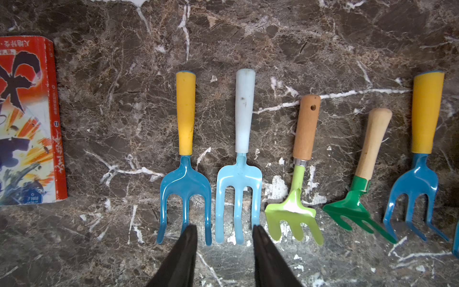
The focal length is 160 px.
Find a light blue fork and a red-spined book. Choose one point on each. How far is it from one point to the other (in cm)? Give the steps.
Light blue fork: at (239, 175), depth: about 22.1 cm
Red-spined book: at (39, 180), depth: about 21.1 cm
Offset in the image plane: about 26.5 cm
Depth offset = 22.1 - 21.1 = 1.0 cm
Distance = sqrt(offset in the image plane^2 + depth offset^2) = sqrt(26.5^2 + 1.0^2) = 26.5 cm
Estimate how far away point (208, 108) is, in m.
0.227
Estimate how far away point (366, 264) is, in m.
0.239
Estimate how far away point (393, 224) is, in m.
0.237
